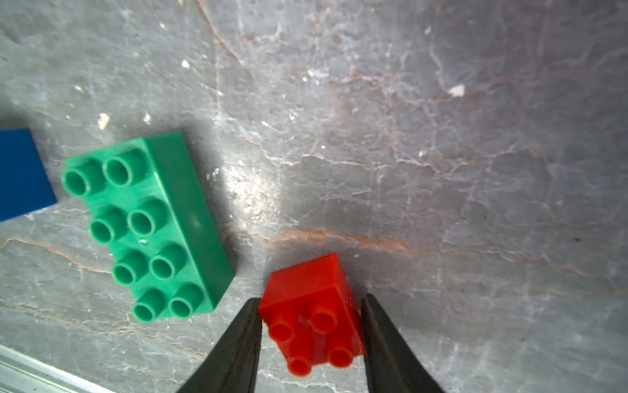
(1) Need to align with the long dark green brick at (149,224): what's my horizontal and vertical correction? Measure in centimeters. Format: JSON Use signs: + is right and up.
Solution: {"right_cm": -5.5, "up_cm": 4.5}
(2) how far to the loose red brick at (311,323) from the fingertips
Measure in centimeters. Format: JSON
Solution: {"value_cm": 2.2}
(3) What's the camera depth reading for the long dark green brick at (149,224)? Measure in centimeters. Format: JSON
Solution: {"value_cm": 7.5}
